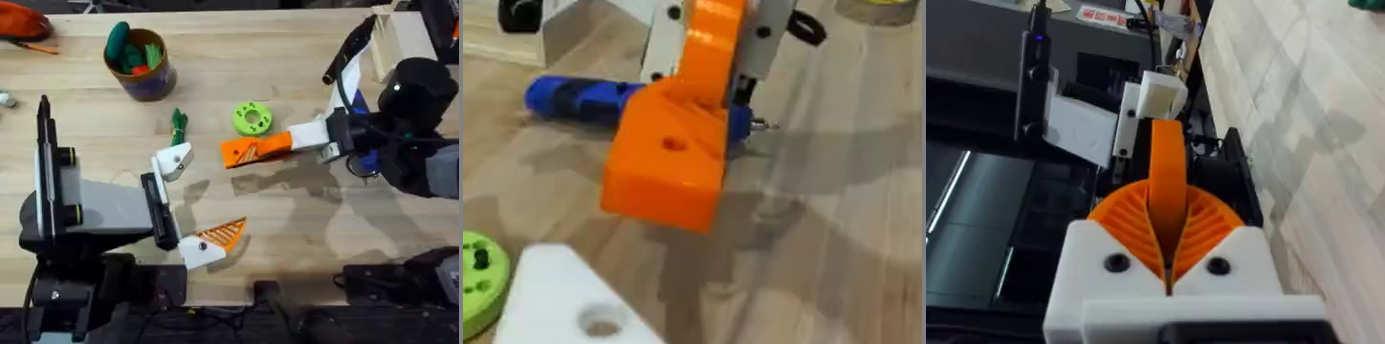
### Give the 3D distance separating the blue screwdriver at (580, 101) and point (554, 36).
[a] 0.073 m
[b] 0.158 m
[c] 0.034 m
b

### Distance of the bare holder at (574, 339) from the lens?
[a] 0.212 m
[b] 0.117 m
b

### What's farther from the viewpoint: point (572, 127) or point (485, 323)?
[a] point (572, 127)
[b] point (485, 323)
a

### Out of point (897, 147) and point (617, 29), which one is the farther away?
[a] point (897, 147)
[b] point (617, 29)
b

